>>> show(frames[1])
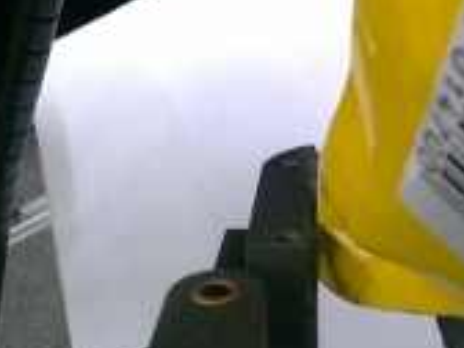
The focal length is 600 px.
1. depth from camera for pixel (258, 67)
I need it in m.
0.324m
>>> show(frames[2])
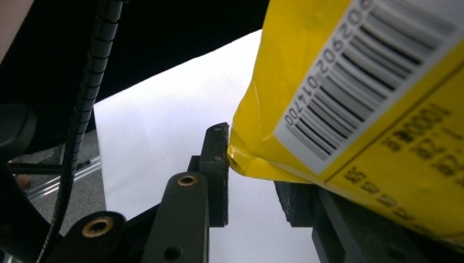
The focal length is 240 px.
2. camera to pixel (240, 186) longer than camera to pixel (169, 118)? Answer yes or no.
No
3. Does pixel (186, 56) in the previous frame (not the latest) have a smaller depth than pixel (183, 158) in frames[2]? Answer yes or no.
No
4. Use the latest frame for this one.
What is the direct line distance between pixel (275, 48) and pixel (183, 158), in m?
0.222m
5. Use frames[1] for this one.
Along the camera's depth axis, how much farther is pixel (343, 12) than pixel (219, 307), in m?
0.247m
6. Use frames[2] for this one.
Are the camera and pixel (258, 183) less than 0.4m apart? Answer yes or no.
Yes
